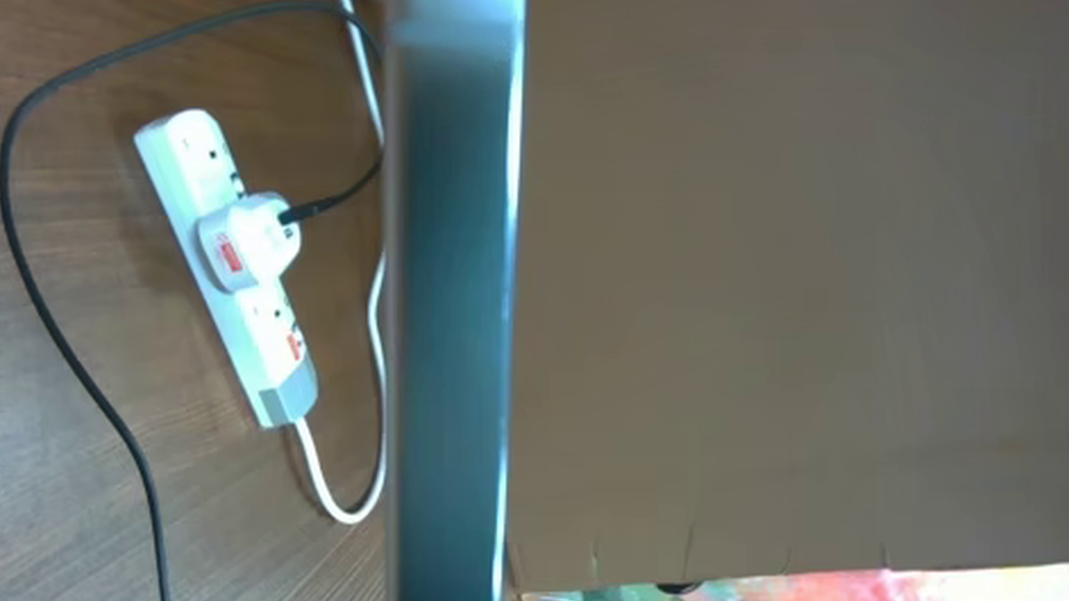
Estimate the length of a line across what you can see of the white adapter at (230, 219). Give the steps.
True size ≈ 20.2 cm
Edge pixels: (185, 113), (311, 404)
Size in the image = √((311 - 185)² + (404 - 113)²) = 317 px
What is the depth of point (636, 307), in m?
0.82
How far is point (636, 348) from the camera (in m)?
0.83
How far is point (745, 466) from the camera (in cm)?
84.1
